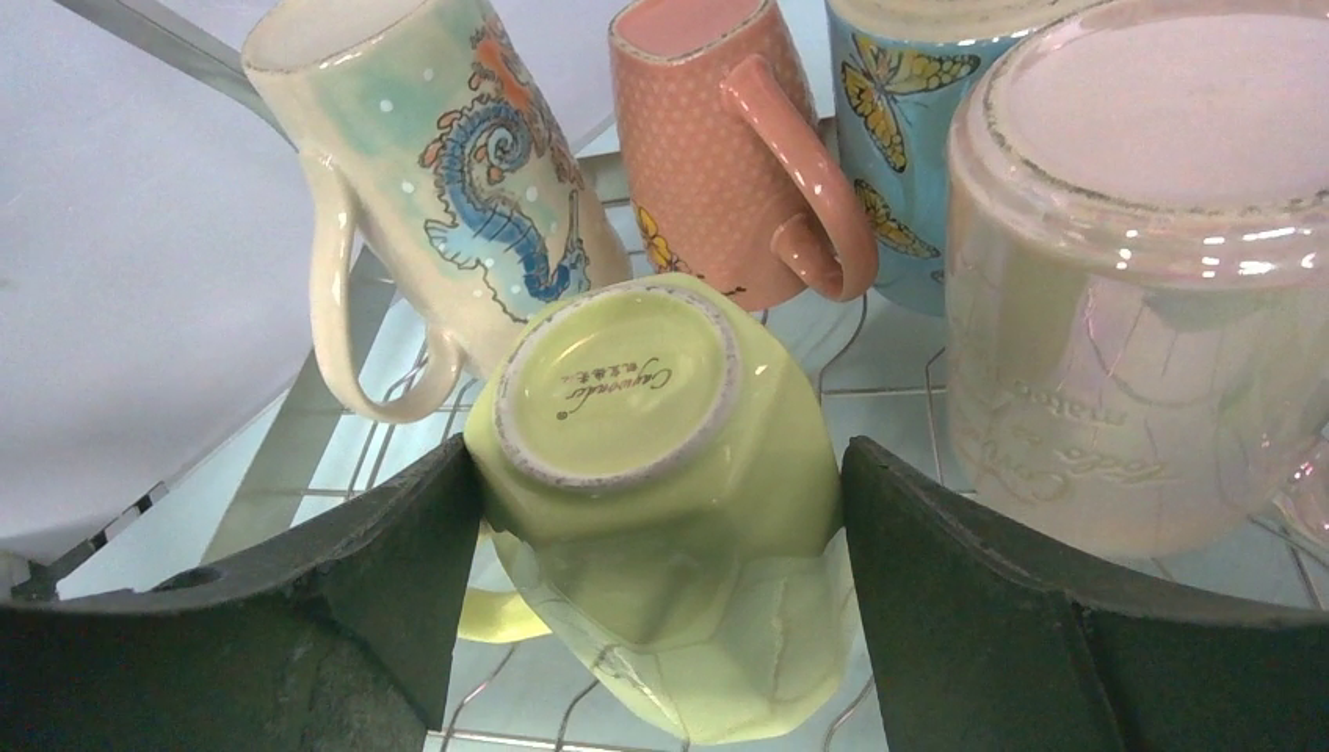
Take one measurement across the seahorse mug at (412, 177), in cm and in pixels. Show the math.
Physical size ≈ 8.8 cm
Opposite edges: (314, 229), (547, 106)
Apparent size = √((547 − 314)² + (229 − 106)²) = 263 px
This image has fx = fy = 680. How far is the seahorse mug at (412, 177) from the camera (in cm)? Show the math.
Depth = focal length × physical size ÷ apparent size = 680 × 8.8 ÷ 263 = 22.8 cm
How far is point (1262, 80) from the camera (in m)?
0.12
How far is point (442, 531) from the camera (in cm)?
11.9
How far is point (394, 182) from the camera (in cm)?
20.9
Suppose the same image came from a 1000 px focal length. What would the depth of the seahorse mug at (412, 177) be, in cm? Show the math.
Depth = focal length × physical size ÷ apparent size = 1000 × 8.8 ÷ 263 = 33.5 cm
